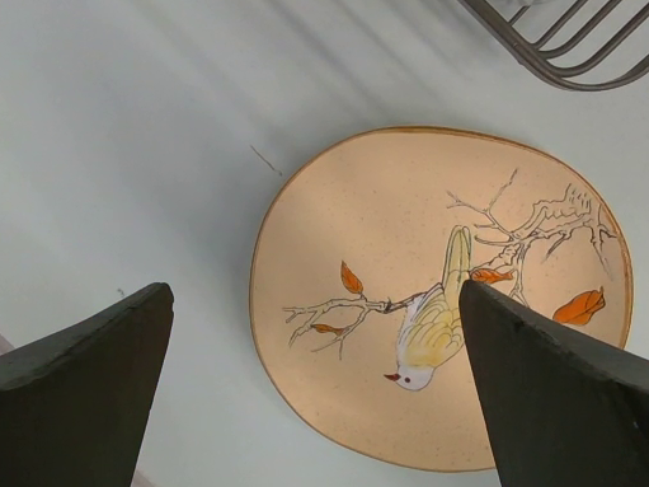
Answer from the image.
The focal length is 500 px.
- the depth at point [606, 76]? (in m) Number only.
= 0.240
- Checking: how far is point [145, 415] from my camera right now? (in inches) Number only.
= 5.0
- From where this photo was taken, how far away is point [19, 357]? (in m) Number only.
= 0.090
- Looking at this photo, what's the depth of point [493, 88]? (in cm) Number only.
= 25.2
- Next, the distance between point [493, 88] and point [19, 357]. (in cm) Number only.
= 23.9
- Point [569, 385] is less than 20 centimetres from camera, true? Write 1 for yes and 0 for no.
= 1
